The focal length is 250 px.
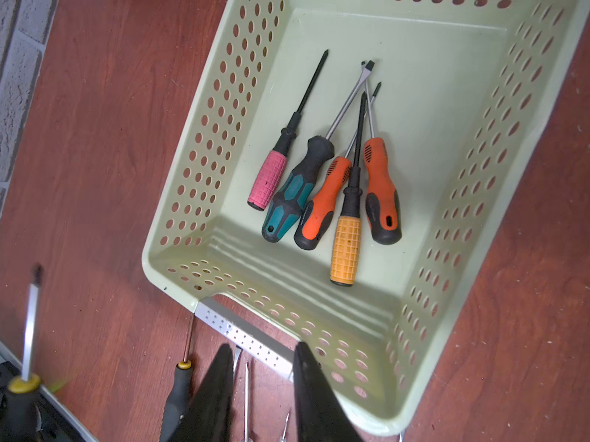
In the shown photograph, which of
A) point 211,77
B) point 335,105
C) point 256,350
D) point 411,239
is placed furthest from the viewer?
point 335,105

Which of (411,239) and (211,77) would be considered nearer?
(211,77)

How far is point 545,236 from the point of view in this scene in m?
0.20

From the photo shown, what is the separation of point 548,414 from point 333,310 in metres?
0.15

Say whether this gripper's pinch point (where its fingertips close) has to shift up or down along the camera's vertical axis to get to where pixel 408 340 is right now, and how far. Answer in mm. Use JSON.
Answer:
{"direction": "down", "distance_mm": 25}

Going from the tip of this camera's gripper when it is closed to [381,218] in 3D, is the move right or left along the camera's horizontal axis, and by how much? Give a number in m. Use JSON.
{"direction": "right", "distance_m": 0.078}

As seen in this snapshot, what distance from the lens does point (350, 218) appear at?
0.22 meters

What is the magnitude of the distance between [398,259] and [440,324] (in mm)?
83

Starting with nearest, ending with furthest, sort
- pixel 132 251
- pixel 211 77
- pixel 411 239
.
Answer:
pixel 211 77 < pixel 411 239 < pixel 132 251

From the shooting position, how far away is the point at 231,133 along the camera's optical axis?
24.0 cm

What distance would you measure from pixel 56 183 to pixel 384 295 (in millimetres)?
482

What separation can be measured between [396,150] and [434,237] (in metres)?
0.08

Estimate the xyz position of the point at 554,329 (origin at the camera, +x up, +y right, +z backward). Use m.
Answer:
(-0.072, 0.182, -0.199)

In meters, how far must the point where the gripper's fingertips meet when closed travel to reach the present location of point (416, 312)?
0.12

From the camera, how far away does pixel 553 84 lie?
137 mm

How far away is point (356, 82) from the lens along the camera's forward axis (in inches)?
9.49

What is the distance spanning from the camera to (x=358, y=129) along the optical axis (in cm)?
23.4

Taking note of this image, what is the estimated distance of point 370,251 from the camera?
228mm

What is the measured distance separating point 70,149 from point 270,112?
333 millimetres

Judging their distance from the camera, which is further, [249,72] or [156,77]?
[156,77]

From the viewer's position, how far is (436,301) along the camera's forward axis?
0.522 ft

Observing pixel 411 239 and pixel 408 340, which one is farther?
pixel 411 239

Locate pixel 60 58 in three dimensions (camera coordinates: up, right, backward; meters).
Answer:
(0.250, -0.387, -0.364)

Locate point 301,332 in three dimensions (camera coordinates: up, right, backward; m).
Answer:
(-0.081, 0.004, -0.197)

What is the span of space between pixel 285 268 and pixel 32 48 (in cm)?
63.4

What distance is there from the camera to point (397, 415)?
144mm

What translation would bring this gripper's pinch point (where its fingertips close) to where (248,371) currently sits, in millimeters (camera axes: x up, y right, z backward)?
(-90, -37, -150)
